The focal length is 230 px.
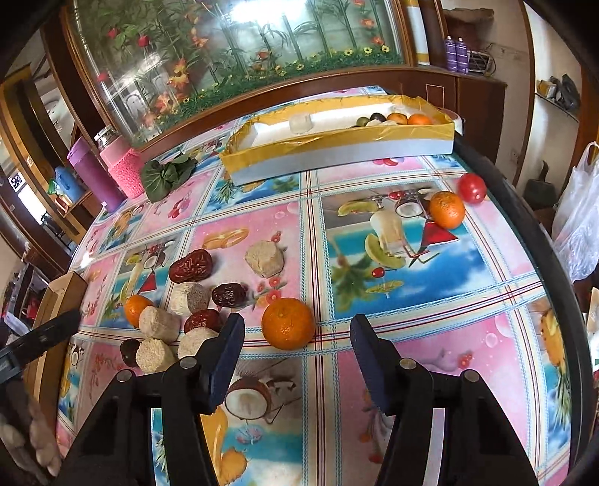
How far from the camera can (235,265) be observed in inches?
7.94

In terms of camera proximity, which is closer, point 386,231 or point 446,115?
point 386,231

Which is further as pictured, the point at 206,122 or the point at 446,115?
the point at 206,122

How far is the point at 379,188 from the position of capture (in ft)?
0.691

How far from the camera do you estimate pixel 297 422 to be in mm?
111

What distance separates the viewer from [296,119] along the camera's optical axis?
1.092ft

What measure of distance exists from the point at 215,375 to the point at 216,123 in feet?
4.399

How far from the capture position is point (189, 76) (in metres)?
0.868

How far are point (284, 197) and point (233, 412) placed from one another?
207mm

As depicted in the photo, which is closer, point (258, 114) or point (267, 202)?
point (267, 202)

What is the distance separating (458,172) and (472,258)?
0.400ft

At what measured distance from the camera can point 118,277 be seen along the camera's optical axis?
0.835ft

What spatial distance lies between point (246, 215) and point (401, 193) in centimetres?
16.1

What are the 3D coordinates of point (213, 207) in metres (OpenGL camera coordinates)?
(-0.103, 0.063, -0.272)

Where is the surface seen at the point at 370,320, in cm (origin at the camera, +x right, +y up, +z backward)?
(4.8, -4.0, -14.0)

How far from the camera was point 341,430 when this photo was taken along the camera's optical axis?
0.334 feet

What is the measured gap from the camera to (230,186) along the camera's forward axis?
0.971 feet
